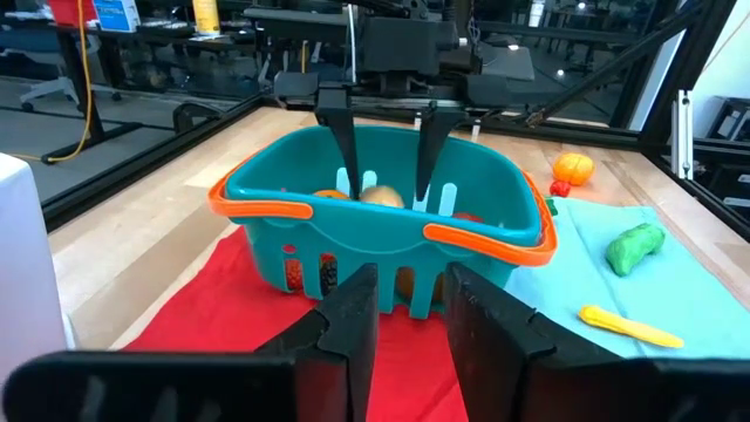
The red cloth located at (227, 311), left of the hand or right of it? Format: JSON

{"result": "left"}

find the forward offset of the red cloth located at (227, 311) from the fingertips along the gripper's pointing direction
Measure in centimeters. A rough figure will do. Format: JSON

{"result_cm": 14}

